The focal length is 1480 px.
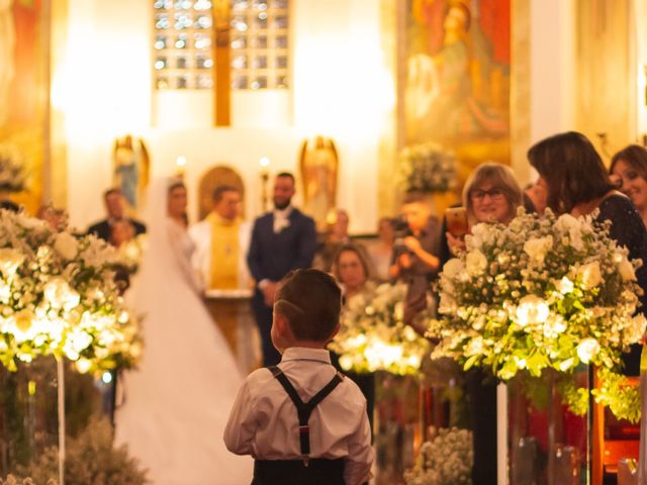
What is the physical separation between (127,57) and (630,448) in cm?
1832

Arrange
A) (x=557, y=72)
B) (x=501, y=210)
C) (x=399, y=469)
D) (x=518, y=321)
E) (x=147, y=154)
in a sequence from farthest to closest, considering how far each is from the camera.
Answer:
(x=147, y=154)
(x=557, y=72)
(x=399, y=469)
(x=501, y=210)
(x=518, y=321)

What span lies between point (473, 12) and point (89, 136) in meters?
6.63

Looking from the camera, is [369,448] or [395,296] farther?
[395,296]

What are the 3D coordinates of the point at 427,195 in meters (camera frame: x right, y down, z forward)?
(1.32, -0.60, 18.84)

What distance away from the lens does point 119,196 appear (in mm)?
15680

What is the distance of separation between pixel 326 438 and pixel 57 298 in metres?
2.23

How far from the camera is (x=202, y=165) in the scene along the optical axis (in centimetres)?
2253

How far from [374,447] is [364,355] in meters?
0.58

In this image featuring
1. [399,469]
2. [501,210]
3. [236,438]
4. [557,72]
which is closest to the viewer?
[236,438]

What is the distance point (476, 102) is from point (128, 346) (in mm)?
10624

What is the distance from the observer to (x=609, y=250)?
548 centimetres

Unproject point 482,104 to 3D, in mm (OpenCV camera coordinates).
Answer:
(2012, -1744, 18656)

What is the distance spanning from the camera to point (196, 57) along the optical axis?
23828mm

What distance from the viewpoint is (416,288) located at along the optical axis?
8.24 meters

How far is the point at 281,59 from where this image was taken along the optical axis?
23.7 meters

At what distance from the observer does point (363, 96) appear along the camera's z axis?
73.4 ft

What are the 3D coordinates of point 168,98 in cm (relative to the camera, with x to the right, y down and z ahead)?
(-245, -227, 2330)

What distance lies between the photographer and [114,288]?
6.55 metres

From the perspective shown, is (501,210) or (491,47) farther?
(491,47)

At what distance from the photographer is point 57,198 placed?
20969 millimetres

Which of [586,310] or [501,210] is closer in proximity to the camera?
[586,310]

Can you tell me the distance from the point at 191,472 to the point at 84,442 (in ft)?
3.89
